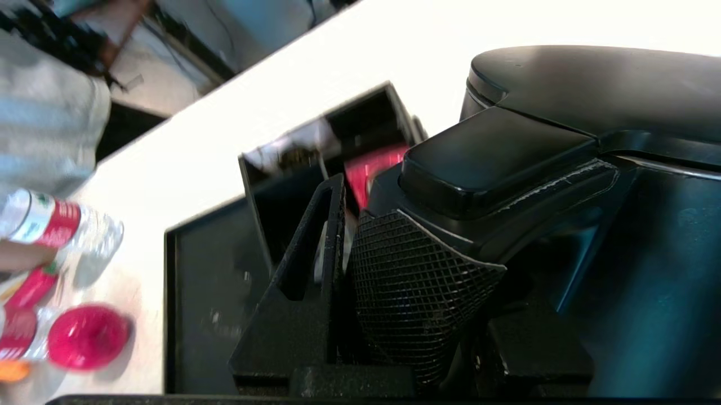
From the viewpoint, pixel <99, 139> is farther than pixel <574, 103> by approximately 57 cm.
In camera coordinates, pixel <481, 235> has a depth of 7 cm.
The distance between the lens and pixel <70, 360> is 42 cm.
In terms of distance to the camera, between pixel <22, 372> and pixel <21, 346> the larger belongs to pixel <22, 372>.
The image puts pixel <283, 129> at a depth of 48 cm.
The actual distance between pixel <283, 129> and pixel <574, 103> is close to 42 cm.
